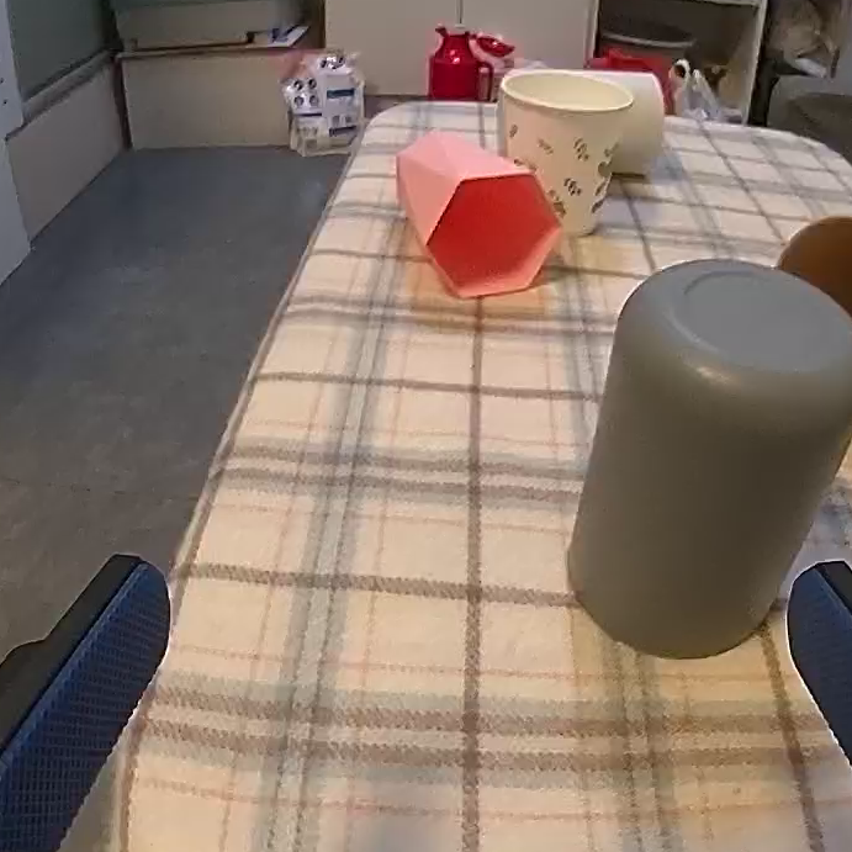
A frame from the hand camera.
Is the pink hexagonal cup at x=480, y=215 positioned on the right or on the left of the grey cup at x=740, y=376, as seen in the image?
(A) left (B) right
Answer: (A)
Based on the image, is the pink hexagonal cup at x=480, y=215 less than 0.03 meters across?
(A) No (B) Yes
Answer: (A)
To reach the white cup at x=562, y=120, which way would the plaid cloth at x=391, y=749 need to slide across the image, right or left?
(A) right (B) left
Answer: (A)
hey, quick one: if someone slid the grey cup at x=740, y=376 over to the white cup at x=562, y=120, would it be getting closer to the camera or farther from it?
(A) closer (B) farther
Answer: (B)
